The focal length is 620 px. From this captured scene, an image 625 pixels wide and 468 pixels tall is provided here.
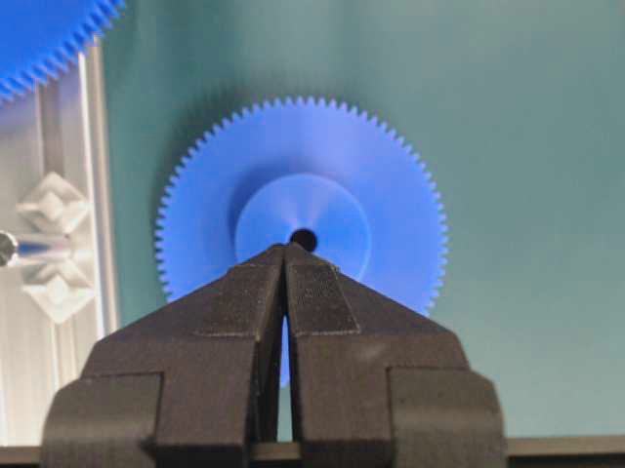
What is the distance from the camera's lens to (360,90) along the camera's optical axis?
0.286 metres

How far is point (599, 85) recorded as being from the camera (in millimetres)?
290

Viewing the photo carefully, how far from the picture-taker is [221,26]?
285 mm

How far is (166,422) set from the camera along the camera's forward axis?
86 mm

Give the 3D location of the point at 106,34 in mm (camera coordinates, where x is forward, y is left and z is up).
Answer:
(284, 89, 90)

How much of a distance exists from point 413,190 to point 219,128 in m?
0.089

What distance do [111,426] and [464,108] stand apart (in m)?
0.246

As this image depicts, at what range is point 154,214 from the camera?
0.281m

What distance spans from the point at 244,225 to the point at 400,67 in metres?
0.105

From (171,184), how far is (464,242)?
0.136 m

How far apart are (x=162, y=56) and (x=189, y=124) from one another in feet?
0.111

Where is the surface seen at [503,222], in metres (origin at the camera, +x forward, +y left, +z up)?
(0.286, -0.093, 0.003)

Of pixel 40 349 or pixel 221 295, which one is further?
pixel 40 349

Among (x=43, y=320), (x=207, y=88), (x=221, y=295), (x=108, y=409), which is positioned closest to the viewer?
(x=108, y=409)

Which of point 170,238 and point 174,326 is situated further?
point 170,238

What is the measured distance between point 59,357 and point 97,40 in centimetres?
13.7

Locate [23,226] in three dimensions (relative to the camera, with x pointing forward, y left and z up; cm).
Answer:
(25.1, 11.2, 0.1)

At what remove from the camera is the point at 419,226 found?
272 millimetres

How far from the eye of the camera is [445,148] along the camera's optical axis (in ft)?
0.940

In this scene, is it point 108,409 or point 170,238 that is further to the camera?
point 170,238

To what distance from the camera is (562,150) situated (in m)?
0.288

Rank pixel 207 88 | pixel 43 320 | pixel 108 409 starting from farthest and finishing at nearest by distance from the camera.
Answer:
pixel 207 88, pixel 43 320, pixel 108 409

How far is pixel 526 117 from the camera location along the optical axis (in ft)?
0.946
